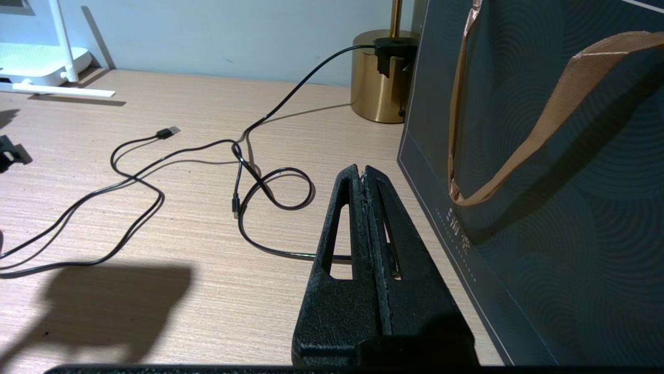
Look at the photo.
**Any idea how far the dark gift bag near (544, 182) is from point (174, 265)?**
323mm

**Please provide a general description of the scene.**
The photo shows a light wooden surface against a pale wall, with black cables lying loosely across it. A dark bag with a brown handle stands on the right, near a gold-coloured cylindrical object, and a white device with antennas is at the upper left. Black gripper fingers extend into view from the bottom.

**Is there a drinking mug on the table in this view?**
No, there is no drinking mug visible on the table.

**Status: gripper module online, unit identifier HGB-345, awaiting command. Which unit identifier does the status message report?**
HGB-345

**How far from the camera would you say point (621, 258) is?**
164mm

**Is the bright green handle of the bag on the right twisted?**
The handle of the bag is brown rather than bright green.

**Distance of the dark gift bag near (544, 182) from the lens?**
205mm

